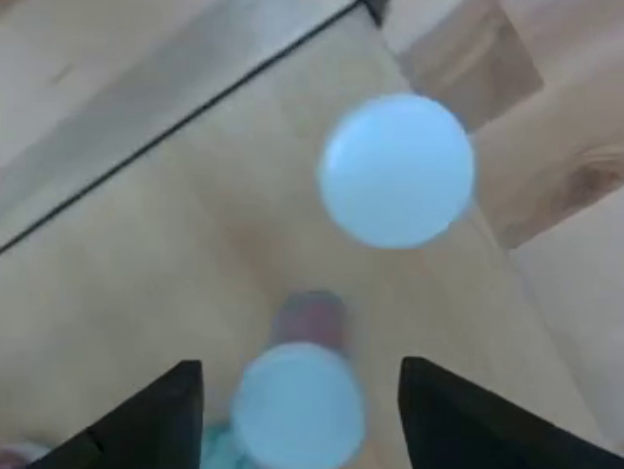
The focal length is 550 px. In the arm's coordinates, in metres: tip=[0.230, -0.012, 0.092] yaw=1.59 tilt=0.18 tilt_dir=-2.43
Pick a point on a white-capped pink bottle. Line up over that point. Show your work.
White-capped pink bottle: pixel (295, 405)
Spot straight below the gripper: (300, 384)
Offset right in the picture: about -0.001 m
Offset up in the picture: about -0.004 m
Picture right, in the arm's axes = (cos(yaw), sin(yaw)) = (cos(1.59), sin(1.59)) = (-0.019, 1.000)
Picture up, in the arm's axes = (-sin(yaw), cos(yaw)) = (-1.000, -0.019)
Move = offset right * picture right + offset up * picture up = -0.001 * (-0.019, 1.000) + (-0.004) * (-1.000, -0.019) = (0.004, -0.001) m
Target = tip + move = (0.230, -0.012) + (0.004, -0.001) = (0.234, -0.013) m
Distance to move = sqrt(0.004^2 + (-0.001)^2) = 0.004 m
Lined up already (within 0.02 m)? 0.004 < 0.02, so yes
